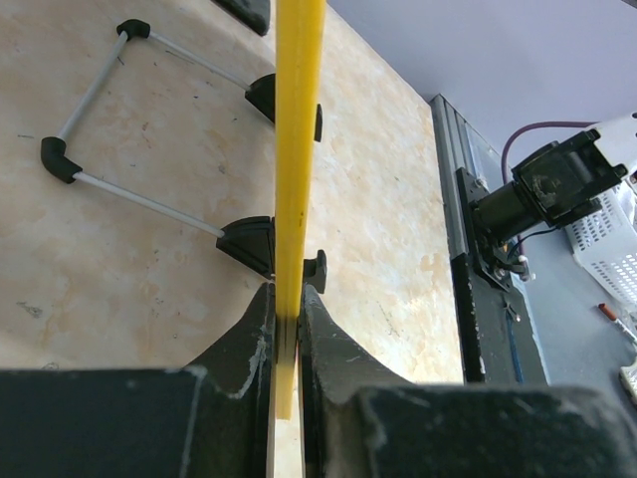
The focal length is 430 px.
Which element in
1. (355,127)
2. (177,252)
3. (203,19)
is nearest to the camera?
(177,252)

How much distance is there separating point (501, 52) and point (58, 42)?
0.678m

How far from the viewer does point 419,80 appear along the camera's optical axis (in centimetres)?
75.7

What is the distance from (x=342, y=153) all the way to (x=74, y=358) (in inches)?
12.32

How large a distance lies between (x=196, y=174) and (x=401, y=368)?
201mm

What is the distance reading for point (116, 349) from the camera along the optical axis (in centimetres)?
18.4

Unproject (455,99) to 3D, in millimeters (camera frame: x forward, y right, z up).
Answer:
(780, 242, 249)

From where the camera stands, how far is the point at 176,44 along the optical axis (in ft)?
1.053

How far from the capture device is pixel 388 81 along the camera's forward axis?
63.7 cm

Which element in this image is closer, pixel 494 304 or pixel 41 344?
pixel 41 344

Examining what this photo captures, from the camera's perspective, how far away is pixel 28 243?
0.179 metres

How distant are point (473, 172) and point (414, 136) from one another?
14.5 cm

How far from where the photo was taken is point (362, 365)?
81 millimetres

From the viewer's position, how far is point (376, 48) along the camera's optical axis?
721mm

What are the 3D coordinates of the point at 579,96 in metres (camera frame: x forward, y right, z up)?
(0.758, 0.444, 0.243)

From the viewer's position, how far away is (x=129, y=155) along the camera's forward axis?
241 millimetres

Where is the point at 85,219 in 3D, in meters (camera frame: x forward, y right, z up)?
(0.203, -0.115, 0.010)

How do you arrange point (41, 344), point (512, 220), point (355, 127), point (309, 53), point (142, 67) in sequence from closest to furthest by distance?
point (309, 53)
point (41, 344)
point (142, 67)
point (355, 127)
point (512, 220)

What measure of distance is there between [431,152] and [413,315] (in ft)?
1.018

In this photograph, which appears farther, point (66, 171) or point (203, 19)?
point (203, 19)

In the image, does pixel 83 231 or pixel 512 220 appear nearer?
pixel 83 231

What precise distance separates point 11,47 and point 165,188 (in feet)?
0.363

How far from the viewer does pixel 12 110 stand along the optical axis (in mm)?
204
